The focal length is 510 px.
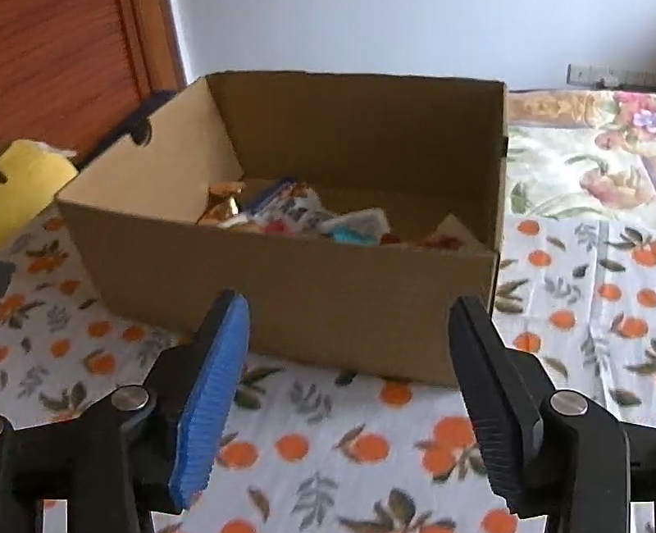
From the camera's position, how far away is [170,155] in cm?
44.6

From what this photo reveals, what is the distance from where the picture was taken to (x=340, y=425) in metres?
0.318

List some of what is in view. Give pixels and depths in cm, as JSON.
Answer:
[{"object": "snack packets", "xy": [312, 216], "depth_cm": 45.8}]

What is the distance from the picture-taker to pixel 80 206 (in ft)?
1.044

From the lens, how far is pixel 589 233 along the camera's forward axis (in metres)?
0.420

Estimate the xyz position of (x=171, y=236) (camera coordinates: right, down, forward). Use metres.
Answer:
(-0.096, -0.016, 0.302)

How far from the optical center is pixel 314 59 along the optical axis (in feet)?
6.916

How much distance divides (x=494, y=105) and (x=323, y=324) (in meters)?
0.249

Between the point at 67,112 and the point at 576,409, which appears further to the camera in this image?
the point at 67,112

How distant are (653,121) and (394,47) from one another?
122.8 cm

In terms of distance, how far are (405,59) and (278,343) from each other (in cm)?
192.0

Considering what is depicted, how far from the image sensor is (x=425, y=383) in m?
0.331

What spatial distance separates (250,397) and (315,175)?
0.264m

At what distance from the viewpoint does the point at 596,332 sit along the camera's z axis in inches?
13.34

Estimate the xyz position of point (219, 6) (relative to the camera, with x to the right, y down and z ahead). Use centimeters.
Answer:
(-51.2, -116.8, 204.9)

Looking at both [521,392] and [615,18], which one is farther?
[615,18]

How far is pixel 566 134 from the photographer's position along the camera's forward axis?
1.070 m
